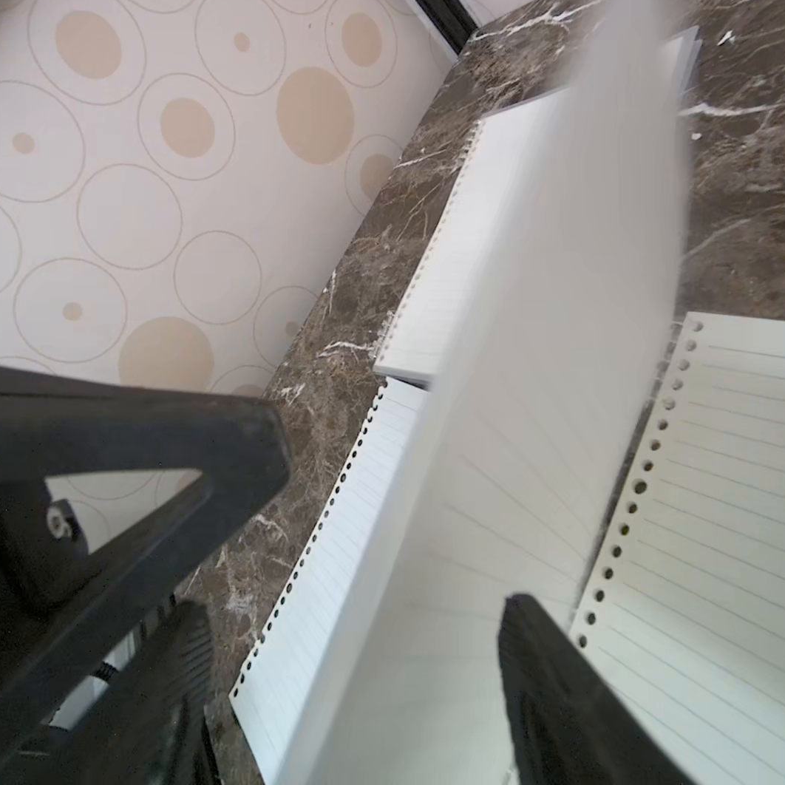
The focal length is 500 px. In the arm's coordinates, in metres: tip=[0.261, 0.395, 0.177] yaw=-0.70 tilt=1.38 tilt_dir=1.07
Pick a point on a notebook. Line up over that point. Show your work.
Notebook: at (507, 133)
Going straight down, the gripper lands at: (699, 756)
Error right in the picture ≈ 0.040 m, after correcting for the viewing angle (in raw pixels, the point is left of the landing spot)
Error up in the picture ≈ 0.403 m
Picture right, in the arm's axes = (cos(yaw), sin(yaw)) = (cos(-0.70), sin(-0.70)) = (0.765, -0.644)
Picture up, in the arm's axes = (-sin(yaw), cos(yaw)) = (0.644, 0.765)
Move = error right × picture right + error up × picture up = 0.040 × (0.765, -0.644) + 0.403 × (0.644, 0.765) = (0.290, 0.283) m
Goal = tip + move = (0.261, 0.395) + (0.290, 0.283) = (0.551, 0.678) m
Length of the move = √(0.290² + 0.283²) = 0.405 m
Already lined up (within 0.02 m)? 0.405 ≥ 0.02, so no
